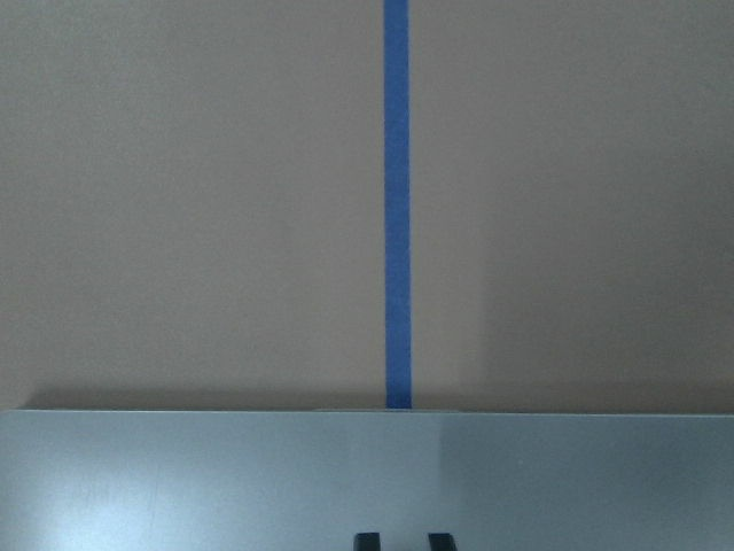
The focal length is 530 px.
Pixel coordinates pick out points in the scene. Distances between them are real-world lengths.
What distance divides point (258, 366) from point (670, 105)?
0.194 meters

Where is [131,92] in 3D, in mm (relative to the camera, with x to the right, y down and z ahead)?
(-99, -78, 224)

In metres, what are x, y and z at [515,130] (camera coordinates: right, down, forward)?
(0.059, -0.059, 0.213)

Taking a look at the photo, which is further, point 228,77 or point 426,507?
point 228,77

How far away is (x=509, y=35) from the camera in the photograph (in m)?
0.215

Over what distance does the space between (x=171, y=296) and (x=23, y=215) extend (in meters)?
0.073

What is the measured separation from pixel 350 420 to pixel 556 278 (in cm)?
9.8

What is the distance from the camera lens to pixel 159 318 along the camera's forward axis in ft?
0.717

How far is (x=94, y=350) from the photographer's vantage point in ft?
0.720

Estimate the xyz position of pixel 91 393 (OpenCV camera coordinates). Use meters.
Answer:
(-0.114, 0.047, 0.219)

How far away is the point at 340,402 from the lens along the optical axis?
213mm

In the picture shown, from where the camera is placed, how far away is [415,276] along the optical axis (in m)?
0.213

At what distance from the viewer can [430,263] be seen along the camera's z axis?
0.698 feet

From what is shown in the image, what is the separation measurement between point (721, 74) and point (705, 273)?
0.261ft

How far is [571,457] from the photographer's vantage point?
0.649 feet

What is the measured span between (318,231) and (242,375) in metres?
0.066

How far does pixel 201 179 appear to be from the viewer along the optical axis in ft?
0.722

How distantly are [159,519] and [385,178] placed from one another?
6.31 inches

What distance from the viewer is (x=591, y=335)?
0.208 meters
